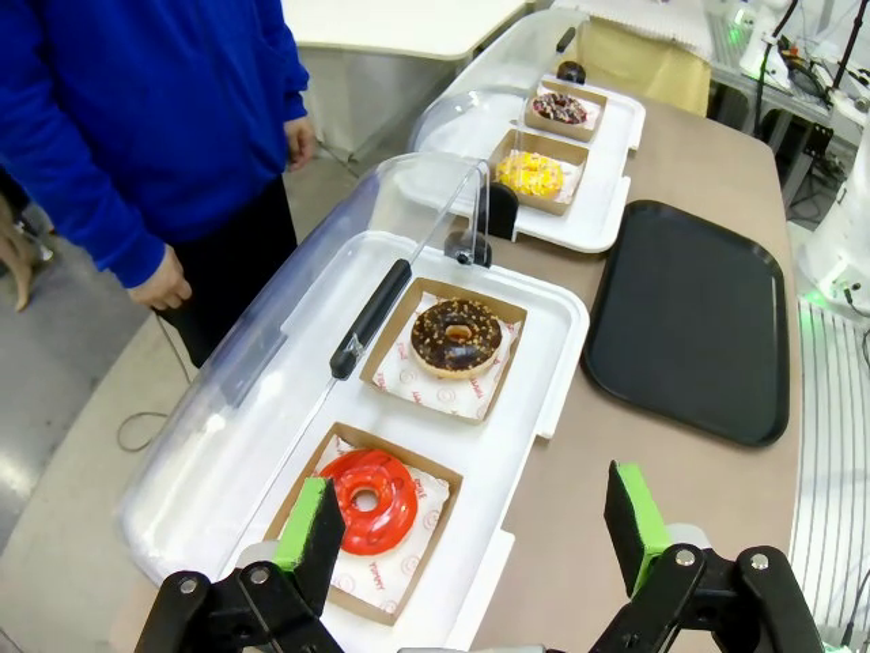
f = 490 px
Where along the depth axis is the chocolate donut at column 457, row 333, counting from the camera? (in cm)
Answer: 51 cm
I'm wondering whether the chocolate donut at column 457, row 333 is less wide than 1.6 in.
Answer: nope
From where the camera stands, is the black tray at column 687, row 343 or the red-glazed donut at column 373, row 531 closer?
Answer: the red-glazed donut
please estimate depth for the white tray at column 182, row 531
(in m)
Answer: 0.40 m
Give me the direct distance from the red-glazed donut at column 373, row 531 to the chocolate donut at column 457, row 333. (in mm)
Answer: 217 mm
